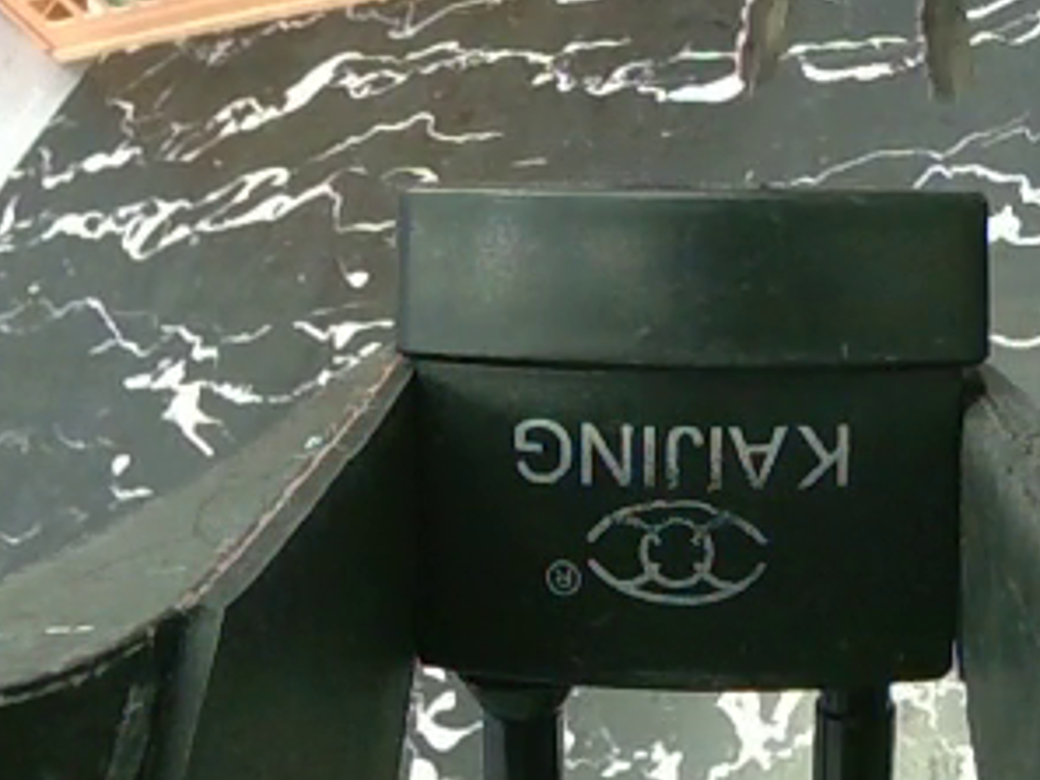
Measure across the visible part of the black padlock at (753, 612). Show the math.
Actual size ≈ 5.0 cm
Opposite edges: (421, 612), (954, 612)
Size in pixels = 954 - 421 = 533 px
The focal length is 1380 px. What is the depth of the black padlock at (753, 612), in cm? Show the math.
Distance from the camera = focal length * actual size / size in pixels = 1380 * 5.0 / 533 = 12.9 cm
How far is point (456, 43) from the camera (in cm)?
47.2
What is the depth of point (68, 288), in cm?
49.3
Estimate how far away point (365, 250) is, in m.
0.418
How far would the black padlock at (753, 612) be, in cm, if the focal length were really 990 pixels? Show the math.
Distance from the camera = focal length * actual size / size in pixels = 990 * 5.0 / 533 = 9.3 cm
